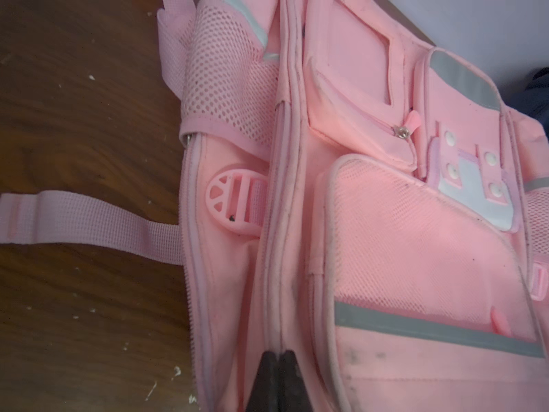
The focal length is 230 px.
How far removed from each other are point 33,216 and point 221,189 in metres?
0.107

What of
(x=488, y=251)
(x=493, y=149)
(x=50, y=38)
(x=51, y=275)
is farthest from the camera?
(x=493, y=149)

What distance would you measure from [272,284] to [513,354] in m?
0.180

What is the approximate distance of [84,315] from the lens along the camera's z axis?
12.7 centimetres

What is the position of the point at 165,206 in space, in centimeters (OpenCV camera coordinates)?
(-7.4, 0.1, 15.6)

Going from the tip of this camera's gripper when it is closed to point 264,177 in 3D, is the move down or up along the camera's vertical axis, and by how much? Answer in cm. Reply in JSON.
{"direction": "up", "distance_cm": 6.6}

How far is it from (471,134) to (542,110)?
0.222 metres

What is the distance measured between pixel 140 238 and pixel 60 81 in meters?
0.106

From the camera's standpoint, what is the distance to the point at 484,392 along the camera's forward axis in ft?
0.418

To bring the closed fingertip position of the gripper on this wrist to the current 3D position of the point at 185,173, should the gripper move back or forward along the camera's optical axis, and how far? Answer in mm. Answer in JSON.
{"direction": "forward", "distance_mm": 23}

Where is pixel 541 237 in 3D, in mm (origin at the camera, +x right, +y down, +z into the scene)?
(260, 29, 224)

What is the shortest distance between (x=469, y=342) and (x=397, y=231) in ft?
0.239

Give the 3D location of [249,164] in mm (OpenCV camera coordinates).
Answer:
(-14, -22, 135)

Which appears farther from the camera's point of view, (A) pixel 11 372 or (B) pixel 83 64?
(B) pixel 83 64

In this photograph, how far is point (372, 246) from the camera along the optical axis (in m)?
0.128

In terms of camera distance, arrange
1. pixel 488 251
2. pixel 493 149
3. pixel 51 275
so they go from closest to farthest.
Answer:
pixel 51 275
pixel 488 251
pixel 493 149

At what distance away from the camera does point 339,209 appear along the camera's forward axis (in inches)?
4.96

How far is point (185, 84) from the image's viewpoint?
13.0 centimetres

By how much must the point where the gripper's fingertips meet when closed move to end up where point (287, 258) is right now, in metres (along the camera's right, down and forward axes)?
(0.006, -0.031, 0.006)

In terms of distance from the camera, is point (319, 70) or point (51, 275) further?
point (319, 70)

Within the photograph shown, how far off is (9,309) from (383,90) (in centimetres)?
29.0

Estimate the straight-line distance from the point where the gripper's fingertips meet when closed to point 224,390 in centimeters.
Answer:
2.9

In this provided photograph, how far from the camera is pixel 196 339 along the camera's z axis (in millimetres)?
97

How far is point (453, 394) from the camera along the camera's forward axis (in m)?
0.116

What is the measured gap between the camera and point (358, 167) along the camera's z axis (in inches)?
5.54

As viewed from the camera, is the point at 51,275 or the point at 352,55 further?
the point at 352,55

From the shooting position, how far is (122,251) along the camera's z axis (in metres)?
0.140
